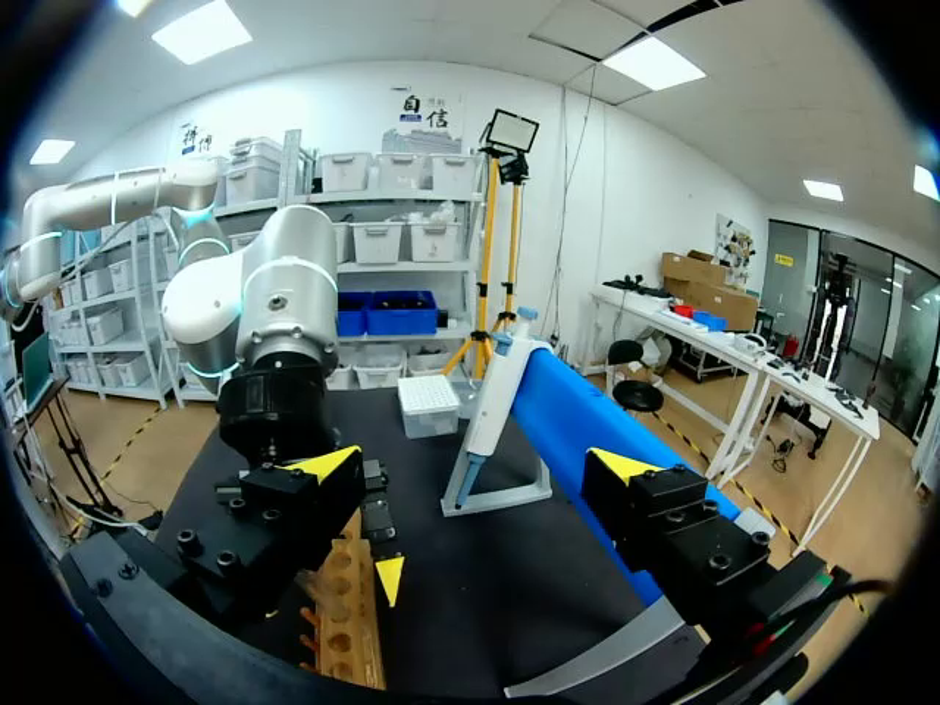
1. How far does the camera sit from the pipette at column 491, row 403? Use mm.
271 mm
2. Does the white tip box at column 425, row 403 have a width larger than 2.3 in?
yes
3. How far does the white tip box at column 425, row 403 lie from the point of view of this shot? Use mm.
557 mm
